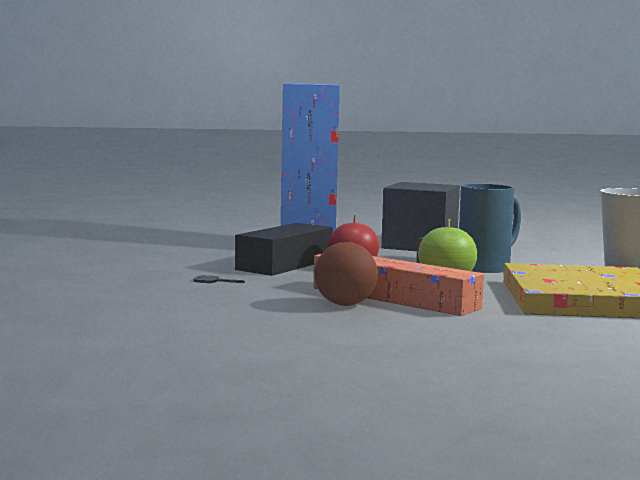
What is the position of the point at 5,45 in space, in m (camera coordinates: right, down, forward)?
(-1.379, -0.853, 4.232)

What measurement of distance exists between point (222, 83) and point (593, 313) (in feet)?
11.837

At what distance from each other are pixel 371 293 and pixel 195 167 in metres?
1.556

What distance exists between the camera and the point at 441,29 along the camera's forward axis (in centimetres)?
458.4

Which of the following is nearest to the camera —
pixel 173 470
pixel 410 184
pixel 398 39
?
pixel 173 470

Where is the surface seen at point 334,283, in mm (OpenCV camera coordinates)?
(15, 44, 984)

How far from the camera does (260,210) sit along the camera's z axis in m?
1.736

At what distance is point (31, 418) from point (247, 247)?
1.759ft

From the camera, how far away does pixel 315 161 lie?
4.230ft

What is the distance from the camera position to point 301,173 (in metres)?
1.292

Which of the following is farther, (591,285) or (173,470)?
(591,285)

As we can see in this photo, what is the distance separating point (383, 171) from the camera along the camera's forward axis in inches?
100.36

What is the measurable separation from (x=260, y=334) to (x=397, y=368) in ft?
0.505

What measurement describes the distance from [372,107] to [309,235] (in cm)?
343.2

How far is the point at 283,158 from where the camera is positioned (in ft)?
4.227

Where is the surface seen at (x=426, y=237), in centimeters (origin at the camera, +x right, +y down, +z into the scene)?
(12.6, -0.3, 114.5)

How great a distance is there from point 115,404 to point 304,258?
21.45 inches

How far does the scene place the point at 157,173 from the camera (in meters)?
2.354

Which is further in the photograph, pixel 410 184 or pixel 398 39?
pixel 398 39

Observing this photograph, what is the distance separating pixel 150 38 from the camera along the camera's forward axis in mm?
4342

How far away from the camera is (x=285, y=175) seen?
4.239 feet

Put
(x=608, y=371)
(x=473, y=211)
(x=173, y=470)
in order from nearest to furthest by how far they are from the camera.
(x=173, y=470)
(x=608, y=371)
(x=473, y=211)
